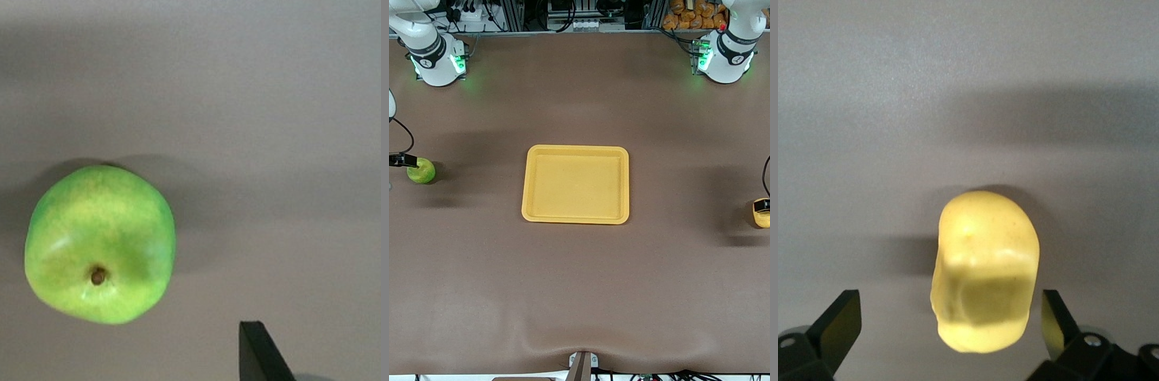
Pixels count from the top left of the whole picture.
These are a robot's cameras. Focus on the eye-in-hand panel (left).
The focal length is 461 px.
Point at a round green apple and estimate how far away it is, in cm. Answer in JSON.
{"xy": [100, 243], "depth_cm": 21.2}
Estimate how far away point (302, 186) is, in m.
0.28
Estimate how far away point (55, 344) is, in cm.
32.1
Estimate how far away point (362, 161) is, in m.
0.27
